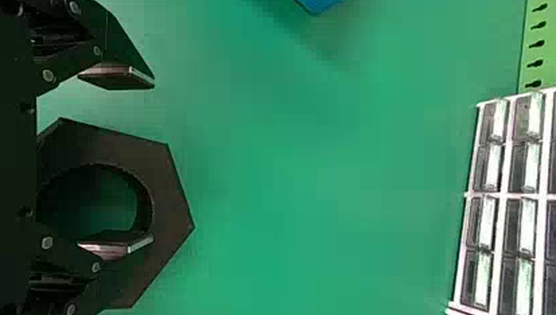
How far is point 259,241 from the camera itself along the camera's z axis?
0.24 metres

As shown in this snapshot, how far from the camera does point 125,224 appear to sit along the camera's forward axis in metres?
0.19

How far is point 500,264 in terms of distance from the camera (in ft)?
1.20

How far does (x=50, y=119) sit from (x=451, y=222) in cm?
46.7

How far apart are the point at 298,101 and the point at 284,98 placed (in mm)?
15

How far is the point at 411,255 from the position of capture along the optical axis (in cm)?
35.4

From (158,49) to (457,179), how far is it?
43.0cm

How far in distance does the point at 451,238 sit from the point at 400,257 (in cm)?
12.2

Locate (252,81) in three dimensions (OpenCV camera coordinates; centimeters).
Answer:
(-2.1, -6.3, 24.2)

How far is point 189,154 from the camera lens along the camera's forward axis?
209mm

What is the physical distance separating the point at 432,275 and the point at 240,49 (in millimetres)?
367

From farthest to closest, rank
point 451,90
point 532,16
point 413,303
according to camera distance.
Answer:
point 532,16 > point 451,90 > point 413,303

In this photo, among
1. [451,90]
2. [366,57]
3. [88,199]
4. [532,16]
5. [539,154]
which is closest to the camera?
[88,199]

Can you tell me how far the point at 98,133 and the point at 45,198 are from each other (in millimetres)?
64

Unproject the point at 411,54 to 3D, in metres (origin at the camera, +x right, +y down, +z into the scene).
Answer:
(0.174, -0.135, 0.378)

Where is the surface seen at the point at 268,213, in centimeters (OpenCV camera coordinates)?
(-0.8, 4.7, 24.3)

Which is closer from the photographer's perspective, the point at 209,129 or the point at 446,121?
the point at 209,129

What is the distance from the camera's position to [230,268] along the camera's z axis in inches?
8.79

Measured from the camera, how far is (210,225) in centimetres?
21.5

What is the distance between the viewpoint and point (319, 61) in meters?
0.28

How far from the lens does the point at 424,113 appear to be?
0.39m

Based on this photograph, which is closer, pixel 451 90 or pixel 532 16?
pixel 451 90

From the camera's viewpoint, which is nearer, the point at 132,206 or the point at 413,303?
the point at 132,206
